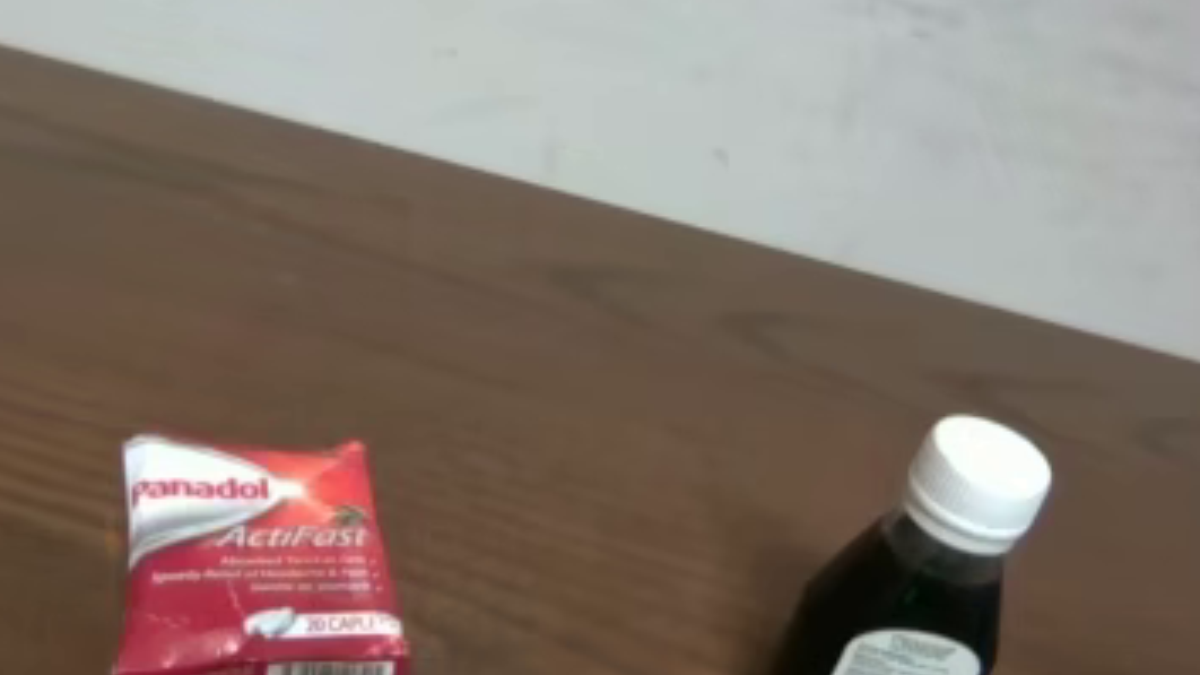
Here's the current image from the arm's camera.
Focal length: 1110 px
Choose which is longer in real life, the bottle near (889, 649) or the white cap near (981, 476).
bottle
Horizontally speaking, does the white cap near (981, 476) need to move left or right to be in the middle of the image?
left
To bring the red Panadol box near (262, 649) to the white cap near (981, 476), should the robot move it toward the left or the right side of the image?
right
